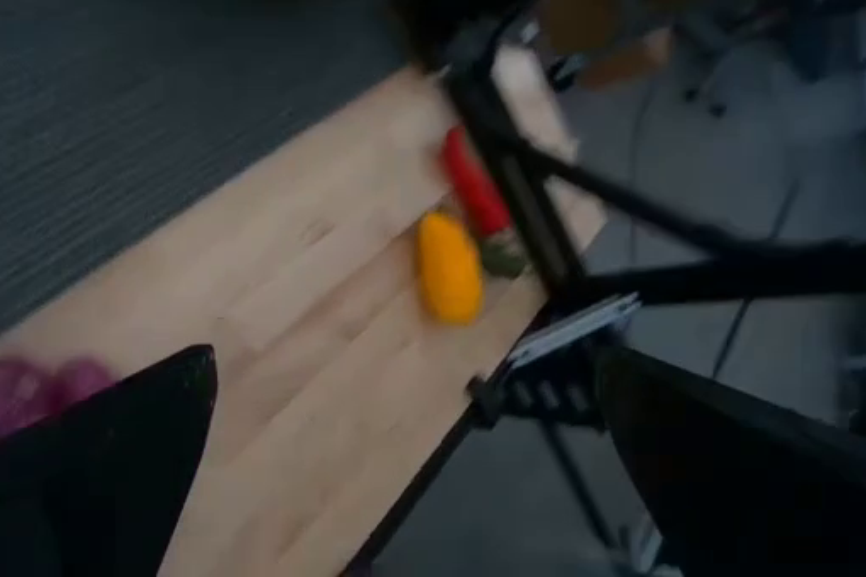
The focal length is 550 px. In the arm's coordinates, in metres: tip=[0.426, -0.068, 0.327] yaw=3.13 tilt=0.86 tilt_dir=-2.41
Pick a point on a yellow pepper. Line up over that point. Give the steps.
Yellow pepper: pixel (452, 285)
Spot straight below the gripper: (67, 377)
Error right in the image ≈ 0.325 m
Error up in the image ≈ 0.089 m
Image right, in the arm's axes = (cos(yaw), sin(yaw)) = (cos(3.13), sin(3.13)) = (-1.000, 0.012)
Image up, in the arm's axes = (-sin(yaw), cos(yaw)) = (-0.012, -1.000)
Move = error right × image right + error up × image up = 0.325 × (-1.000, 0.012) + 0.089 × (-0.012, -1.000) = (-0.326, -0.085) m
Goal = tip + move = (0.426, -0.068) + (-0.326, -0.085) = (0.100, -0.153) m
Length of the move = √((-0.326)² + (-0.085)²) = 0.337 m
Lined up already (within 0.02 m)? 0.337 ≥ 0.02, so no
